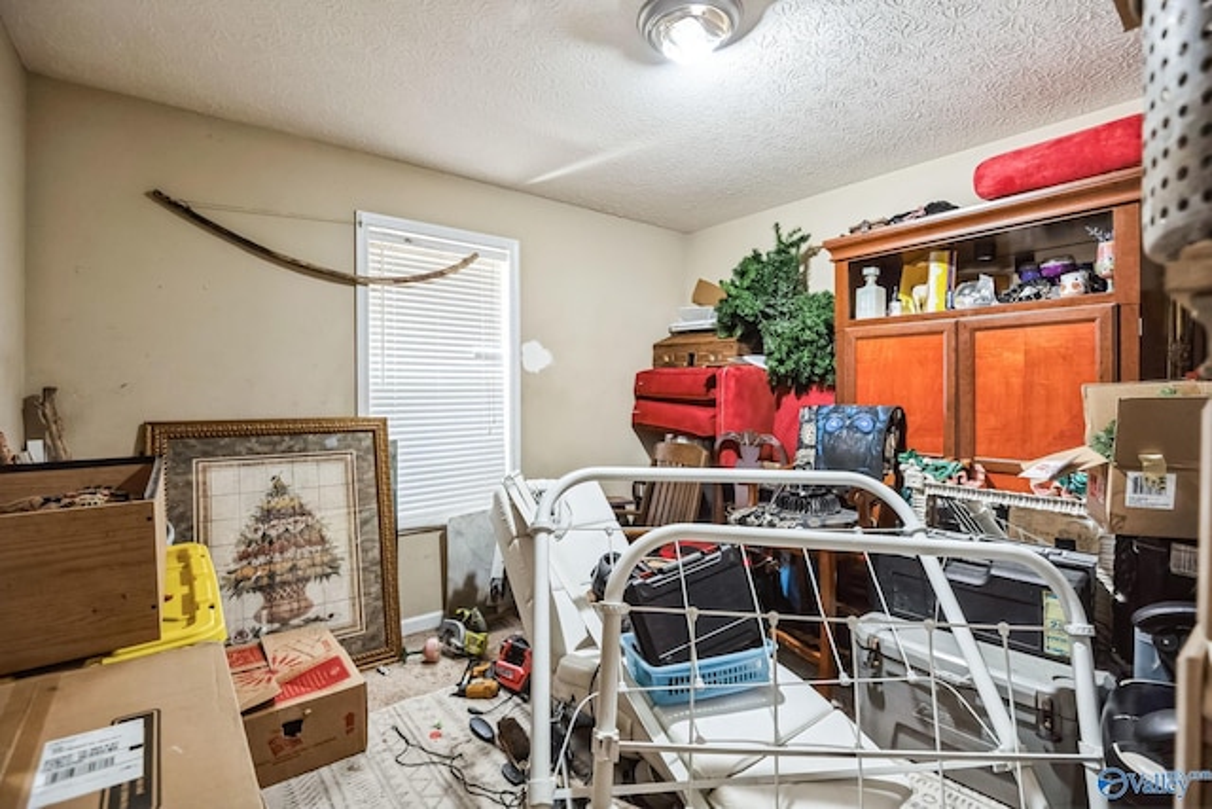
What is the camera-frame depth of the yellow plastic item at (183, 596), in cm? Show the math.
Opposite edges: (100, 659), (227, 635)
True size parallel to the image plane ≈ 31.2 cm
Size in the image = sqrt((227 - 100)^2 + (659 - 635)^2) = 129 px
Focal length ≈ 530 px
Distance = focal length * true size / size in the image = 530 * 31.2 / 129 = 128.2 cm
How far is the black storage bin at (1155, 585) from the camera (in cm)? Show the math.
Opposite edges: (1134, 536), (1130, 663)
True size parallel to the image plane ≈ 35.5 cm
Size in the image = sqrt((1134 - 1130)^2 + (663 - 536)^2) = 127 px
Distance = focal length * true size / size in the image = 530 * 35.5 / 127 = 148.1 cm
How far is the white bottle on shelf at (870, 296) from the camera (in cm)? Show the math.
Opposite edges: (870, 266), (870, 319)
True size parallel to the image plane ≈ 25.4 cm
Size in the image = 319 - 266 = 53 px
Distance = focal length * true size / size in the image = 530 * 25.4 / 53 = 254.0 cm
